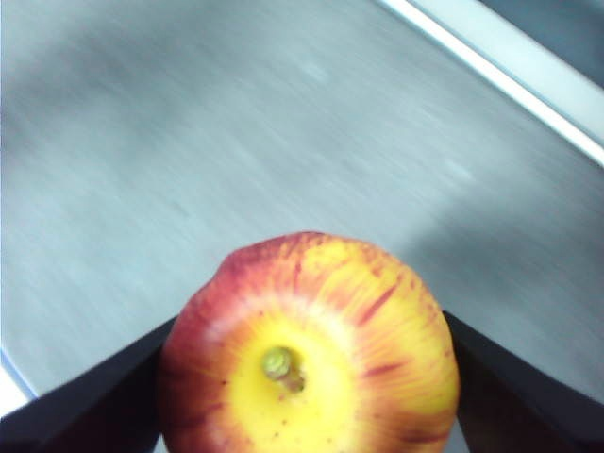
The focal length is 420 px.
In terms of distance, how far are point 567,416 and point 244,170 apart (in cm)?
24.9

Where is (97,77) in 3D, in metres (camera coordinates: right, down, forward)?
(-0.159, -0.111, 0.322)

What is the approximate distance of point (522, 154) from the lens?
27.2 centimetres

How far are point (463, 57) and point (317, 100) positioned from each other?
97 millimetres

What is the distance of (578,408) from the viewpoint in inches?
2.89

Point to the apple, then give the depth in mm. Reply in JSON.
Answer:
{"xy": [310, 346], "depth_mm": 83}

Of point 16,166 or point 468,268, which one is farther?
point 16,166

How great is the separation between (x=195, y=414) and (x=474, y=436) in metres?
0.06

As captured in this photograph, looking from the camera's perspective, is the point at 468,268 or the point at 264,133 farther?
the point at 264,133

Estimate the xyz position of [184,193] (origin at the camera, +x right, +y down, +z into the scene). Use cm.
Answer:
(-8.7, -2.2, 29.5)

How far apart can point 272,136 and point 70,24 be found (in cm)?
19.2

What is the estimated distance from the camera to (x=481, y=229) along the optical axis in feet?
0.88

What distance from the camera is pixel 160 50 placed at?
319 mm

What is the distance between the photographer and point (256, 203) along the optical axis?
0.944 feet

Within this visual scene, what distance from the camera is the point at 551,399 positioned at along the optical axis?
3.00 inches

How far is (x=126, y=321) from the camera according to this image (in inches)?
11.15

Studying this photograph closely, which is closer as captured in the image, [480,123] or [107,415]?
[107,415]

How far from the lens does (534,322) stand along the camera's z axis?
0.833 ft
